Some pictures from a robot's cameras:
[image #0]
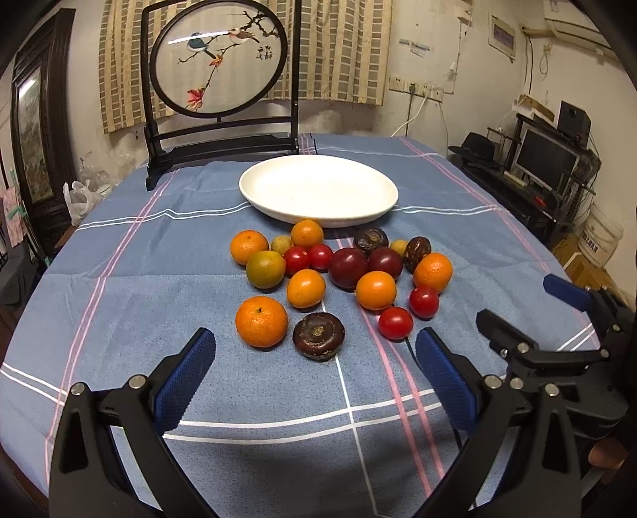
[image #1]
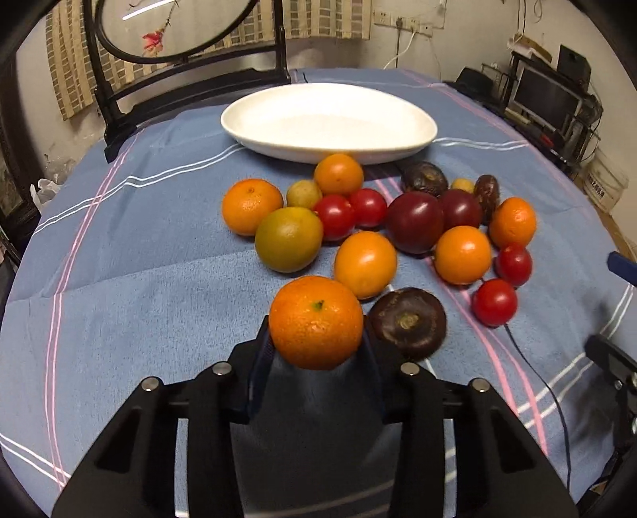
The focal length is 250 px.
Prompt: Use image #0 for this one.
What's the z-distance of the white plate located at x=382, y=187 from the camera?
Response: 40.2cm

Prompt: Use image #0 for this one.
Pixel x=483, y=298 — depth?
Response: 24.2cm

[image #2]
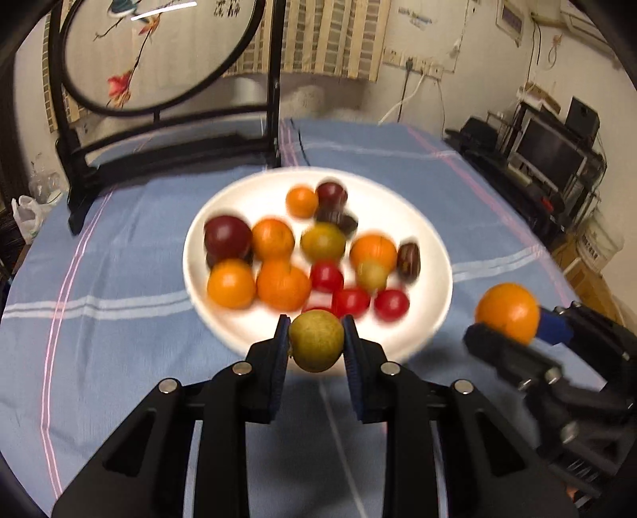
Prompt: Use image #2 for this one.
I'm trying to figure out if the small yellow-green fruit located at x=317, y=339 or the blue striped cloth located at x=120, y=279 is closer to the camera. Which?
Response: The small yellow-green fruit

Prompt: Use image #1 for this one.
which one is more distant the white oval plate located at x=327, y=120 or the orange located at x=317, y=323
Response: The white oval plate

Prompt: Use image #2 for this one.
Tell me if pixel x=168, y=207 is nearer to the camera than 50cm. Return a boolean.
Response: True

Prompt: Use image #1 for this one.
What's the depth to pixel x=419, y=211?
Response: 13.7cm

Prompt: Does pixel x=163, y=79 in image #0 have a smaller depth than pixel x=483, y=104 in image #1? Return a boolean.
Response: True

